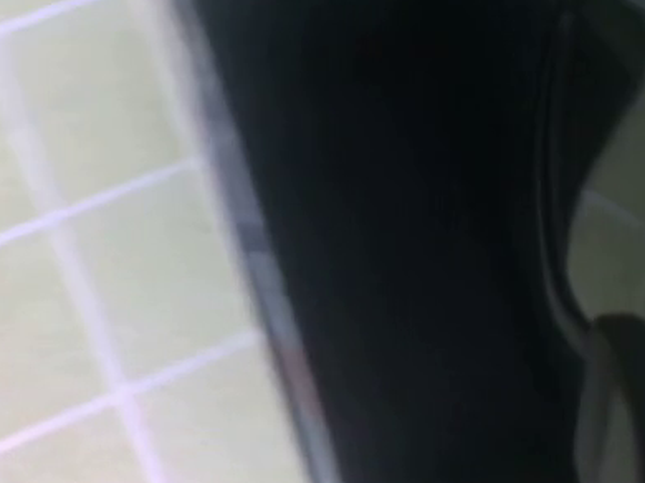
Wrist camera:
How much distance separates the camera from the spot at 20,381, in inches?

Maybe 10 inches.

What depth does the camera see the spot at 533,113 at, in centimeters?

Roughly 24 centimeters from the viewpoint.

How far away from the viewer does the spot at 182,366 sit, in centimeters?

25 centimeters from the camera.

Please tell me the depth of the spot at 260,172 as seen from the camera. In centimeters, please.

24 centimeters.

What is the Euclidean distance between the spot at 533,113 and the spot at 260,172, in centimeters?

The distance is about 7 centimeters.

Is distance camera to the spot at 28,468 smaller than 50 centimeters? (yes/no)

yes

